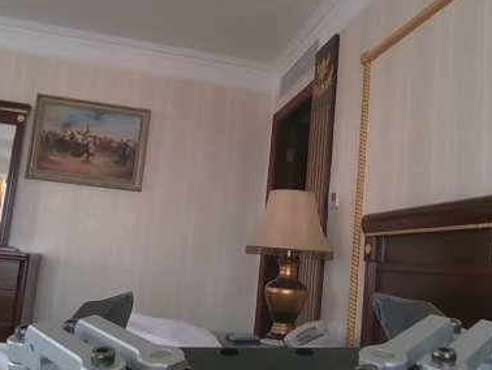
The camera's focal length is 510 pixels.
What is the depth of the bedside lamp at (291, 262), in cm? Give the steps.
Actual size ≈ 57.3 cm
Edges: (273, 190), (303, 305)
Size in pixels = √((303 − 273)² + (305 − 190)²) = 119 px
Depth = focal length × actual size ÷ size in pixels = 510 × 57.3 ÷ 119 = 245.6 cm
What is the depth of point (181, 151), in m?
3.753
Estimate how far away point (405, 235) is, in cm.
183.4
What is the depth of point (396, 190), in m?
2.023
